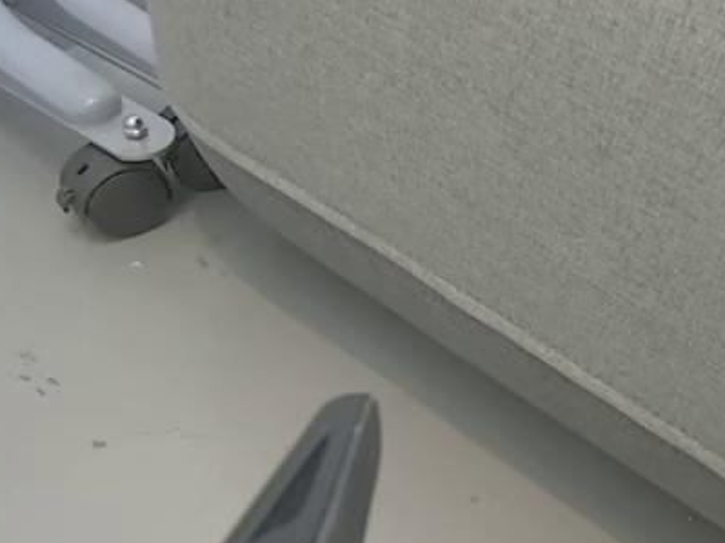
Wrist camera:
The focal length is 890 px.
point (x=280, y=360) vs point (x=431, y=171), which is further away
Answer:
point (x=280, y=360)
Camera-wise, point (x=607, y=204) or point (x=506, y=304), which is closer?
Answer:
point (x=607, y=204)
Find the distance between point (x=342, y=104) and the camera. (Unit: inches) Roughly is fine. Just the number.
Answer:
16
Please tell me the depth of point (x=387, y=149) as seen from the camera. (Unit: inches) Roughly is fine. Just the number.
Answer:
16
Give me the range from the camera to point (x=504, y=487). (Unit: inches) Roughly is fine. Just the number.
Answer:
19
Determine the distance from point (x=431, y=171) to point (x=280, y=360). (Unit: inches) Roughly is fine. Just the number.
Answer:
8
